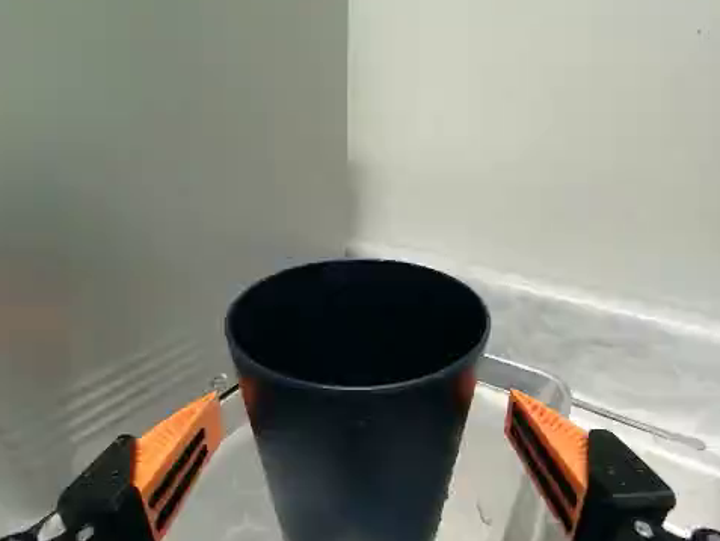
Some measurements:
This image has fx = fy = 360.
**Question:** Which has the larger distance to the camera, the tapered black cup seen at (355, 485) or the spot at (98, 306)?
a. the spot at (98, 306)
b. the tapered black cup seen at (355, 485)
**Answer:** a

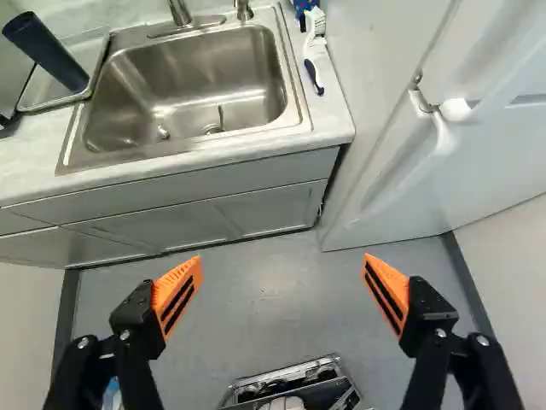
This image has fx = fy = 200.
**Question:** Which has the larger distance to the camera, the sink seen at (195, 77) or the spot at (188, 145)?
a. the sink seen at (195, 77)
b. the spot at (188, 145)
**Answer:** a

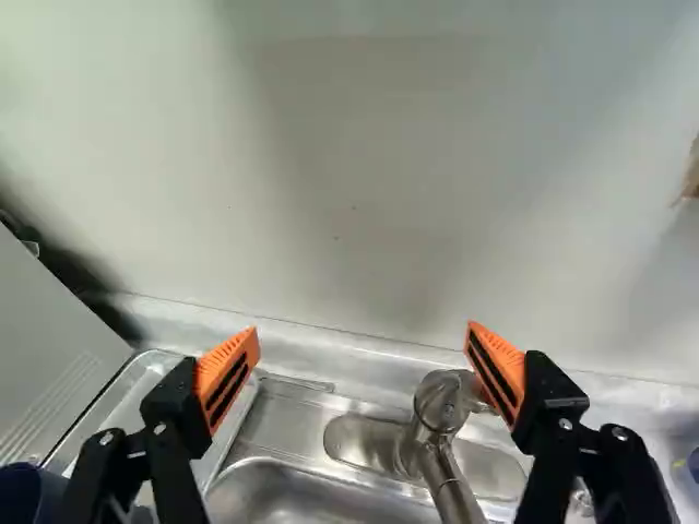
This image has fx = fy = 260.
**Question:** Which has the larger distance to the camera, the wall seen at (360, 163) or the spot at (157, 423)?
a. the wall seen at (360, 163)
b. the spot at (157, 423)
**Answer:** a

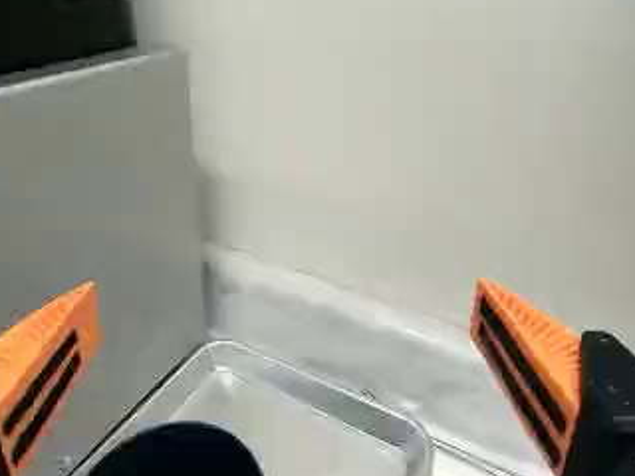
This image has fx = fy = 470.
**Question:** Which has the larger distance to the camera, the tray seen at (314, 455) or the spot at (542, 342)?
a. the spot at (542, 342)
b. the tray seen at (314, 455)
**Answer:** b

